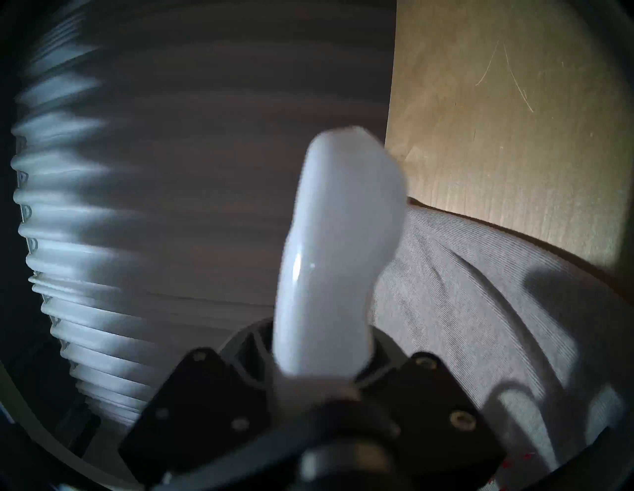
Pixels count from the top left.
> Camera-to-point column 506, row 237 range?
around 13.7 cm
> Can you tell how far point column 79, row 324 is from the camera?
around 134.6 cm
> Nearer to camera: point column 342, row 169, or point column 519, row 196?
point column 342, row 169
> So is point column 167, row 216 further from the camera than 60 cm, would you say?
yes
